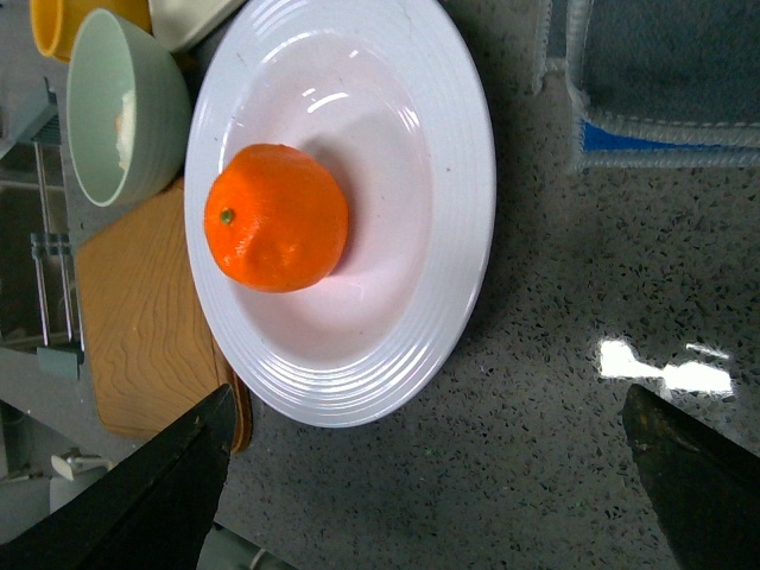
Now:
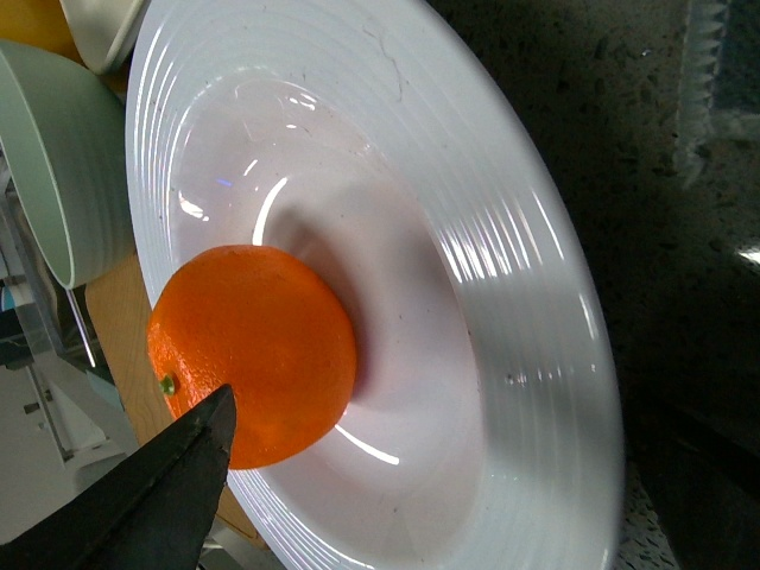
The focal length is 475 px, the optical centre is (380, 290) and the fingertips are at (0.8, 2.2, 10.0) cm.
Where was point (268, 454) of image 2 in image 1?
[284, 272]
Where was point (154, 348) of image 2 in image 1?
[220, 190]
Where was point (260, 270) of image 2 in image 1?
[297, 155]
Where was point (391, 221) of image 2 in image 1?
[387, 135]
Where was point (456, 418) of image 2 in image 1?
[411, 254]
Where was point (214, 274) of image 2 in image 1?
[268, 152]
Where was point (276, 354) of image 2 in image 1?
[303, 199]
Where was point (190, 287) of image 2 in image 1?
[254, 154]
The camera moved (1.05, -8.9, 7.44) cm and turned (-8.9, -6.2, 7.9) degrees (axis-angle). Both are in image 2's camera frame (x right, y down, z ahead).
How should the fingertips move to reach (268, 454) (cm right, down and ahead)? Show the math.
In image 1: (284, 272)
Lens distortion: small
Corrected for the turn = (284, 272) rotated by (8.9, 6.2, -7.9) degrees = (329, 208)
Shift in y = 208 − 454 = -246 px
Pixels from centre = 208 − 290 = -82 px
Depth = (focal length × move down − pixels from centre × move ahead) ÷ shift = (475 × (-8.9) − (-82) × 7.44) ÷ (-246) = (-4227.5 − (-610.08)) ÷ (-246) = -3617.42 ÷ (-246) = 14.7 cm
Right of the camera = (x − centre x) × depth ÷ focal length = (268 − 380) × 14.7 ÷ 475 = -3.5 cm
Down from the camera = (y − centre y) × depth ÷ focal length = (454 − 290) × 14.7 ÷ 475 = 5.1 cm
Offset = (right, down, depth) − fingertips = (-3.5, 5.1, 14.7) − (0.8, 2.2, 10.0) = (-4.3, 2.9, 4.7) cm
Is that point where the fingertips would close? no
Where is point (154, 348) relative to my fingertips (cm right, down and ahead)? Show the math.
In image 1: (220, 190)
Lens distortion: small
Corrected for the turn = (220, 190) rotated by (8.9, 6.2, -7.9) degrees = (253, 135)
Shift in y = 135 − 348 = -213 px
Pixels from centre = 135 − 290 = -155 px
Depth = (focal length × move down − pixels from centre × move ahead) ÷ shift = (475 × (-8.9) − (-155) × 7.44) ÷ (-213) = (-4227.5 − (-1153.2)) ÷ (-213) = -3074.3 ÷ (-213) = 14.4 cm
Right of the camera = (x − centre x) × depth ÷ focal length = (154 − 380) × 14.4 ÷ 475 = -6.9 cm
Down from the camera = (y − centre y) × depth ÷ focal length = (348 − 290) × 14.4 ÷ 475 = 1.8 cm
Offset = (right, down, depth) − fingertips = (-6.9, 1.8, 14.4) − (0.8, 2.2, 10.0) = (-7.7, -0.4, 4.4) cm
Is that point where the fingertips would close? no
